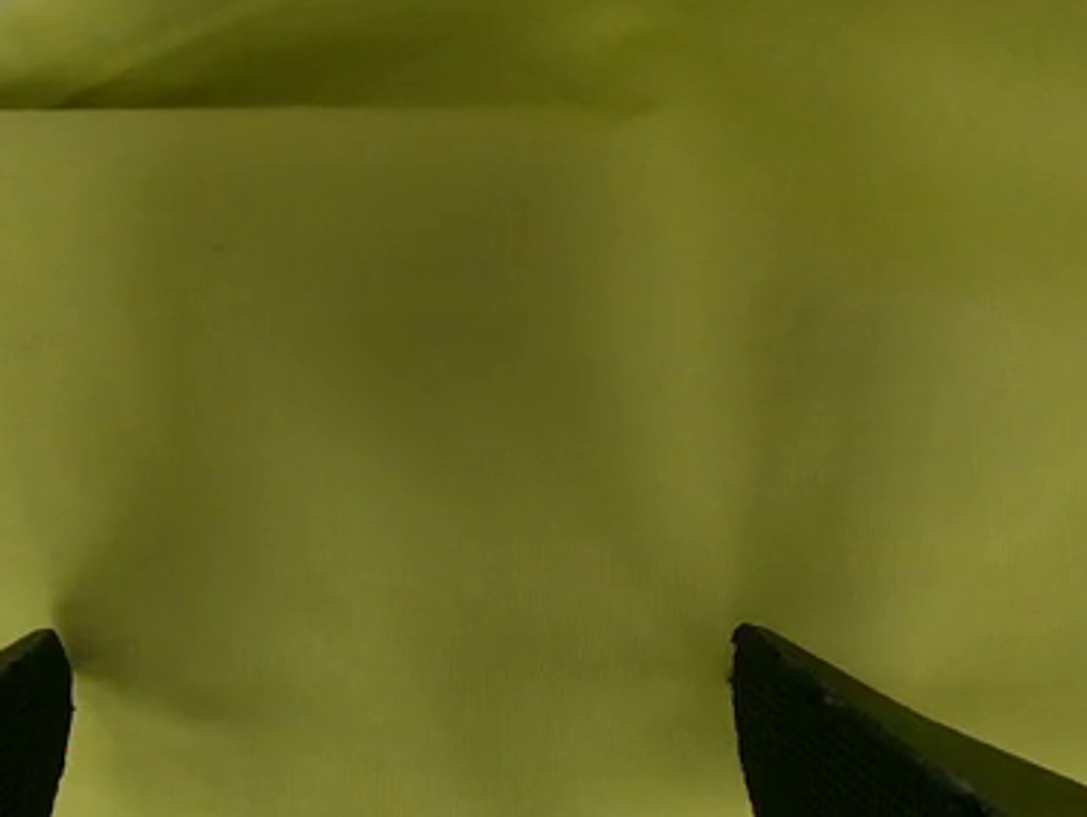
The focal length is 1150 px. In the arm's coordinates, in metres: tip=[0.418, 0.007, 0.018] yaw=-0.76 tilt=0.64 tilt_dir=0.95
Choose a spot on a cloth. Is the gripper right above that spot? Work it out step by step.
Cloth: pixel (418, 377)
Spot straight below the gripper: (397, 655)
Gap right in the image ≈ 0.002 m
Gap up in the image ≈ 0.037 m
Image right, in the arm's axes = (cos(yaw), sin(yaw)) = (cos(-0.76), sin(-0.76)) = (0.725, -0.689)
Image up, in the arm's axes = (-sin(yaw), cos(yaw)) = (0.689, 0.725)
Move = gap right * image right + gap up * image up = 0.002 * (0.725, -0.689) + 0.037 * (0.689, 0.725) = (0.027, 0.025) m
New position = tip + move = (0.418, 0.007) + (0.027, 0.025) = (0.445, 0.032) m
Length of the move = sqrt(0.027^2 + 0.025^2) = 0.037 m
Lined up (within 0.02 m)? 0.037 >= 0.02, so no
